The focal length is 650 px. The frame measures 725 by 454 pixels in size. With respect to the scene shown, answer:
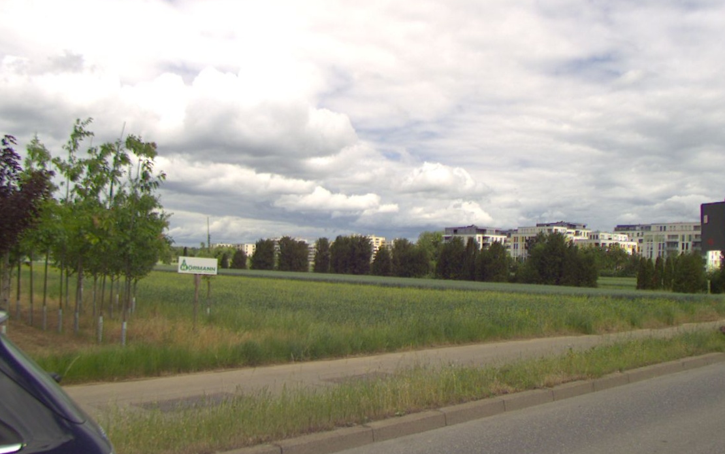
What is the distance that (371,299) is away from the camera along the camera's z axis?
29.6 metres

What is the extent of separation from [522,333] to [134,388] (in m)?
13.9

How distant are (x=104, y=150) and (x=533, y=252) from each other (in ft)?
182

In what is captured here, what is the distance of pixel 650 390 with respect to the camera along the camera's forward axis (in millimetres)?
8376

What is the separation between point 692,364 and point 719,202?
16.6 feet

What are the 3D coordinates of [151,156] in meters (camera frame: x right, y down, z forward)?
(-5.47, -1.76, 16.67)

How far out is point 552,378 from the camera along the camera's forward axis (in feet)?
26.3

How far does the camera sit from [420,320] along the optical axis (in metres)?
19.0

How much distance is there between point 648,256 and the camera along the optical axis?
6722cm

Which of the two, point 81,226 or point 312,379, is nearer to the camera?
point 312,379

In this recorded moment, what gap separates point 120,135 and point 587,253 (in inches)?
2091

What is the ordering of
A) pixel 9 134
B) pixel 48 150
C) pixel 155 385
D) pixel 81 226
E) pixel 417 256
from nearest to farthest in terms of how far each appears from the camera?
pixel 155 385 < pixel 9 134 < pixel 81 226 < pixel 48 150 < pixel 417 256

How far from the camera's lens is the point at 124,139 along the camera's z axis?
56.7ft

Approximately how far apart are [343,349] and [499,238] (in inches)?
2232

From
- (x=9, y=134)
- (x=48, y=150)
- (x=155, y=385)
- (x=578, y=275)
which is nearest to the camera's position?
(x=155, y=385)

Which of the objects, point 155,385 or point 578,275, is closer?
point 155,385

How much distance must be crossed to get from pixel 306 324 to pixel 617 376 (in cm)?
987

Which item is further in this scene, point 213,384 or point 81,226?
point 81,226

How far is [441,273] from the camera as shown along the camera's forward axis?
74.1 metres

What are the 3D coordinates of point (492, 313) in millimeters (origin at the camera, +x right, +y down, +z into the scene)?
(4435, 2893, 22407)

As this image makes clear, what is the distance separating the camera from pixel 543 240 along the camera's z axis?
6503 centimetres

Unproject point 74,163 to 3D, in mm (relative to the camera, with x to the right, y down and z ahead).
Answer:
(-8840, -1872, 19611)

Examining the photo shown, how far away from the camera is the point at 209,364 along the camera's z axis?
43.0 ft
